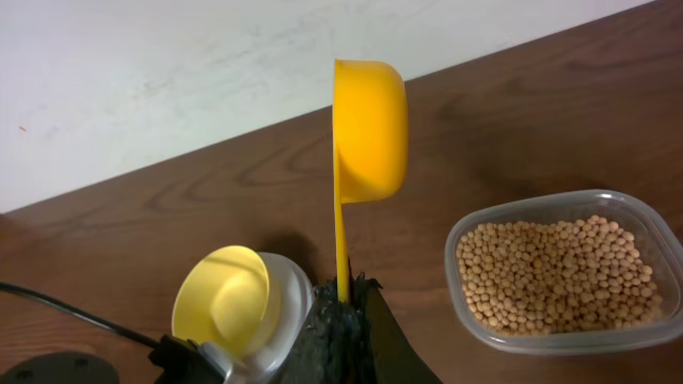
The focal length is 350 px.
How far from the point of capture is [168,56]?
0.502 meters

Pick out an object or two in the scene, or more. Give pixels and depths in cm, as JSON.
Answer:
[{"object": "beans", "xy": [555, 271], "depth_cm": 28.2}, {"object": "tub", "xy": [565, 340], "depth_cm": 24.0}, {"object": "scoop", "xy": [367, 127], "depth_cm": 10.7}]

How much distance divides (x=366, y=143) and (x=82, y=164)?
0.783 meters

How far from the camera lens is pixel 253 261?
0.372m

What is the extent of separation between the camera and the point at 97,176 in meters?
0.720

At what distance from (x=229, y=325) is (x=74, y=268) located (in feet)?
1.383

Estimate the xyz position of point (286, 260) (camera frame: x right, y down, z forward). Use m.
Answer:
(-0.061, 0.084, 0.412)

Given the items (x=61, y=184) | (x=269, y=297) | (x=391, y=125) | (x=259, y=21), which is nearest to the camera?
(x=391, y=125)

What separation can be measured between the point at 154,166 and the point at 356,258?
0.491 meters

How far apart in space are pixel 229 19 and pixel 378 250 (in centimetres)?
36.0

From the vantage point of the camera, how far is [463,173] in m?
0.421

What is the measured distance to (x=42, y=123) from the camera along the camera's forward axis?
60.0cm

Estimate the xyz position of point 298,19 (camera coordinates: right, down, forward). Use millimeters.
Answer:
(-54, -230, 465)

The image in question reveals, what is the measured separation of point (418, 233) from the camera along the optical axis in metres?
0.400

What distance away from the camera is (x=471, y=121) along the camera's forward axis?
0.459 metres

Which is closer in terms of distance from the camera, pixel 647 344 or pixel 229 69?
pixel 647 344

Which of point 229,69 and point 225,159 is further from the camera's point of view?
point 225,159

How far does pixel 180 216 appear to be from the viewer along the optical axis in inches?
22.74
